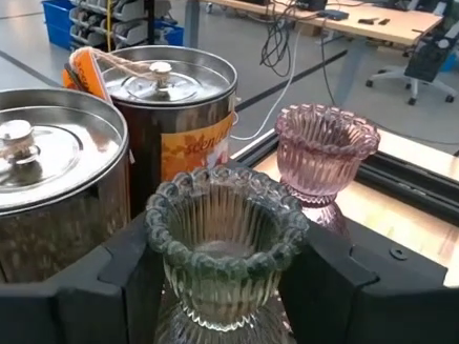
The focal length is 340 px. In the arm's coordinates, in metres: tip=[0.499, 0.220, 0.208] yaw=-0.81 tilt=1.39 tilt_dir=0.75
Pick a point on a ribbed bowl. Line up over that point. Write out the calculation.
Ribbed bowl: at (168, 274)
Where the gripper would land: (219, 220)
Error right in the image ≈ -0.016 m
Error up in the image ≈ -0.025 m
Image right, in the arm's axes = (cos(yaw), sin(yaw)) = (cos(-0.81), sin(-0.81)) = (0.689, -0.724)
Image up, in the arm's axes = (-sin(yaw), cos(yaw)) = (0.724, 0.689)
Move = error right × image right + error up × image up = -0.016 × (0.689, -0.724) + (-0.025) × (0.724, 0.689) = (-0.029, -0.006) m
New position = tip + move = (0.499, 0.220) + (-0.029, -0.006) = (0.470, 0.214) m
Length of the move = √((-0.029)² + (-0.006)²) = 0.030 m
Lined up before moving (within 0.02 m)? 0.030 ≥ 0.02, so no
